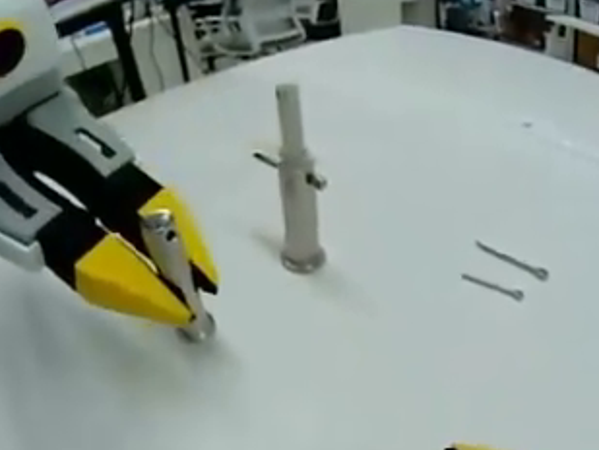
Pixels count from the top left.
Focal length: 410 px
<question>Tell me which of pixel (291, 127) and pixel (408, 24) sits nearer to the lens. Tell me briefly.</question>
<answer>Pixel (291, 127) sits closer.</answer>
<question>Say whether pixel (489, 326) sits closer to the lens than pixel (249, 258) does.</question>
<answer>Yep.</answer>
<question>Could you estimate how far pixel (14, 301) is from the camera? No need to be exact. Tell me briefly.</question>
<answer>It's about 23 centimetres away.</answer>
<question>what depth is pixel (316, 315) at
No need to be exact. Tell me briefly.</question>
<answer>About 21 centimetres from the camera.</answer>
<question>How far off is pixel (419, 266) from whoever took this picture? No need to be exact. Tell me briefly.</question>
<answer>Looks like 24 centimetres.</answer>
